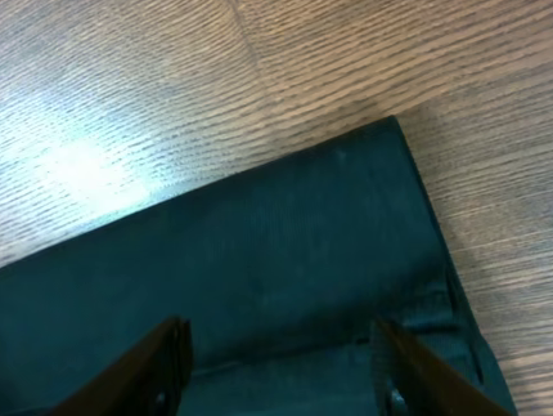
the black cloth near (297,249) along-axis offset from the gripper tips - 91 millimetres
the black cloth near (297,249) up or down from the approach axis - down
